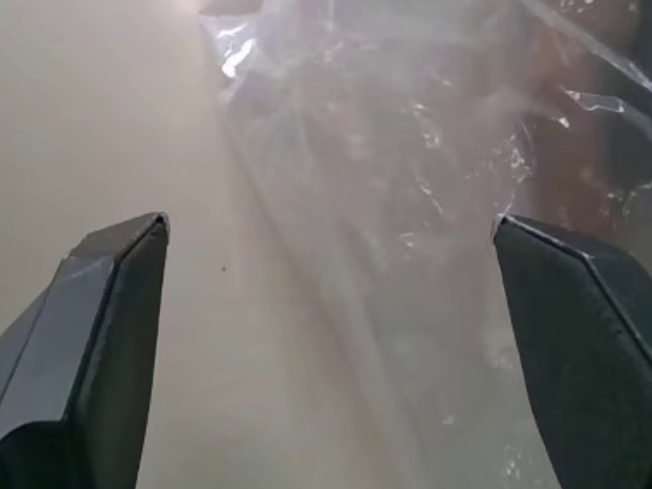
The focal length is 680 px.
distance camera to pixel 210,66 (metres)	0.159
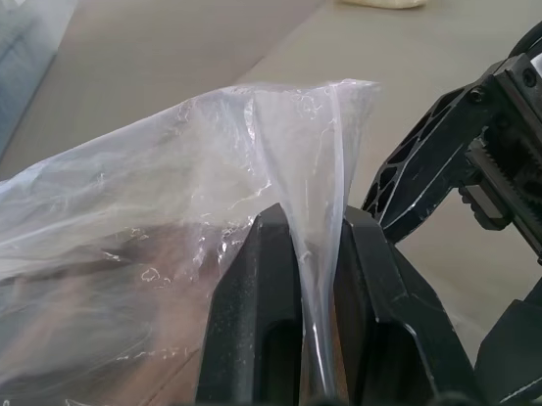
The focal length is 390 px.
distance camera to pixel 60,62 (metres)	0.392
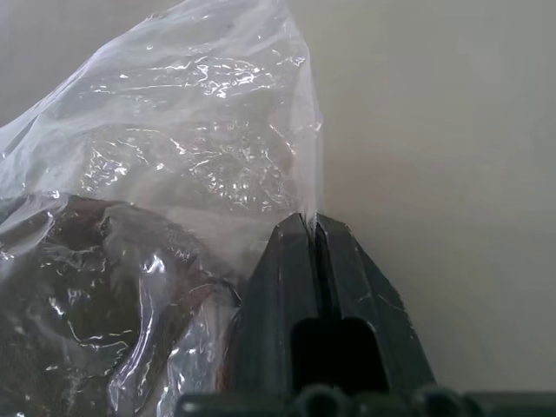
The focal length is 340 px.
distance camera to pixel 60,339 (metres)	0.097
